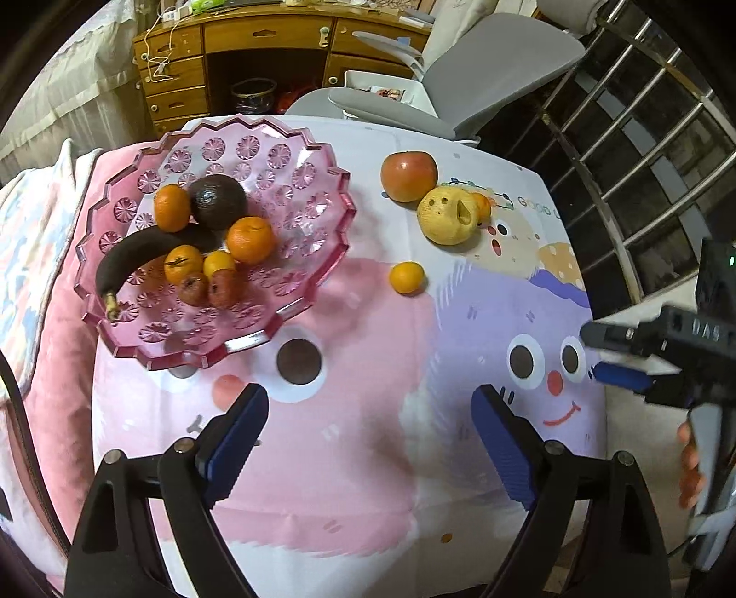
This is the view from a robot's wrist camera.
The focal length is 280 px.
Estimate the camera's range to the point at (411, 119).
Roughly 15.5 inches.

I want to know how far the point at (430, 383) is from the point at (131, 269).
Roughly 12.1 inches.

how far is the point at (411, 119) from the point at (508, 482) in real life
Looks like 19.7 inches.

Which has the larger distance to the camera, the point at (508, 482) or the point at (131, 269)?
Farther: the point at (131, 269)

